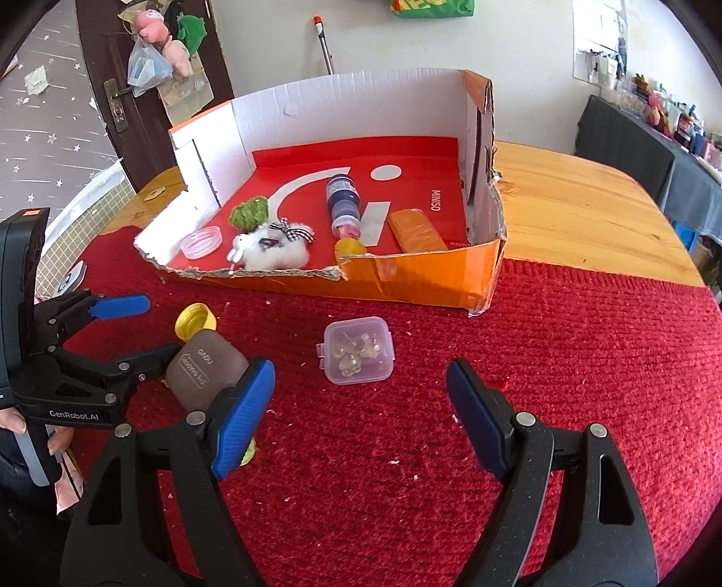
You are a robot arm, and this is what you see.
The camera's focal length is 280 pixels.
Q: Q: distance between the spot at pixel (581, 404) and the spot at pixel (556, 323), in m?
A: 0.054m.
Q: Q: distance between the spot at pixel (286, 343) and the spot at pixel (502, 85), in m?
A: 1.330m.
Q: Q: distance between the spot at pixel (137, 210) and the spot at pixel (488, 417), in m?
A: 0.588m.
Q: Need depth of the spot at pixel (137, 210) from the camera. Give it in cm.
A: 39.1cm.
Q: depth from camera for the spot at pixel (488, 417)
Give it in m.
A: 0.072m.
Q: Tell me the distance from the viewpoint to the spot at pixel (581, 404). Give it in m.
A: 0.104m.
